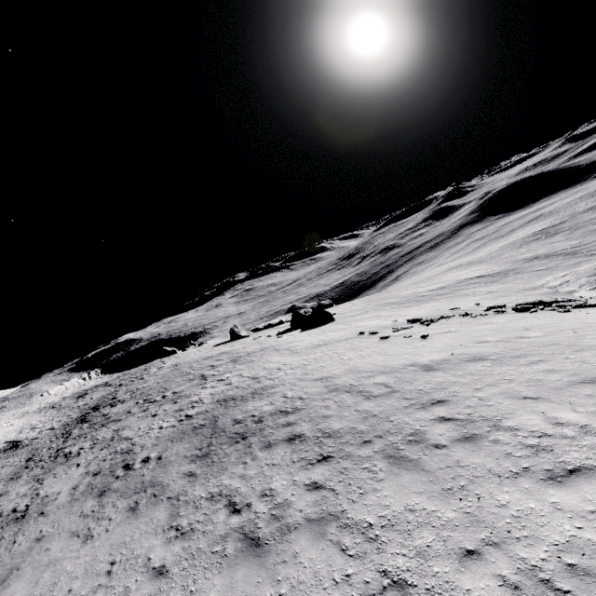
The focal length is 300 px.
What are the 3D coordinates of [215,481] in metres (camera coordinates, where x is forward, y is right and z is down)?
(9.99, -2.76, 6.17)

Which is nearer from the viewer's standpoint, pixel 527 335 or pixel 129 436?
pixel 527 335

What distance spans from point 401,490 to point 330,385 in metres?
7.68

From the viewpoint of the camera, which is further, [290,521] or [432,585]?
[290,521]

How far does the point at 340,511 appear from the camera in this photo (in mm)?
6781

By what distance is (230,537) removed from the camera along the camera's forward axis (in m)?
7.32

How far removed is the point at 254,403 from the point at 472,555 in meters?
11.9

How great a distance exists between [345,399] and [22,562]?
1244cm

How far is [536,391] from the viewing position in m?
8.62

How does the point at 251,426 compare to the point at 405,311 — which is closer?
the point at 251,426

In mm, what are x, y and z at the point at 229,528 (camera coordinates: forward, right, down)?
(7637, -1754, 5907)

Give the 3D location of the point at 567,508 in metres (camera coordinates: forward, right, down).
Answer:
(5.02, 4.54, 3.55)

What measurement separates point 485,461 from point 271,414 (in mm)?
8837

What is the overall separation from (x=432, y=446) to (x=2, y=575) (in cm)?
1448

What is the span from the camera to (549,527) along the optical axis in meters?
4.84

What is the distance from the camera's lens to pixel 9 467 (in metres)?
24.5

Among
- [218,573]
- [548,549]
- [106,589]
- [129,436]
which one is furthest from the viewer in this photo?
[129,436]

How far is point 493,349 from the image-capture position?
1316 cm

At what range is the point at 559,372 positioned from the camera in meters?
9.27

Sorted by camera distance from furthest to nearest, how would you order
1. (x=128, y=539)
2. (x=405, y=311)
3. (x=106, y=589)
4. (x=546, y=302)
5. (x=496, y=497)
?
1. (x=405, y=311)
2. (x=546, y=302)
3. (x=128, y=539)
4. (x=106, y=589)
5. (x=496, y=497)

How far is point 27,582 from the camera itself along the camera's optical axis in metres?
8.88

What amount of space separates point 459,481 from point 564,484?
5.83ft

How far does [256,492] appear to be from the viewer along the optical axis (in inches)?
340
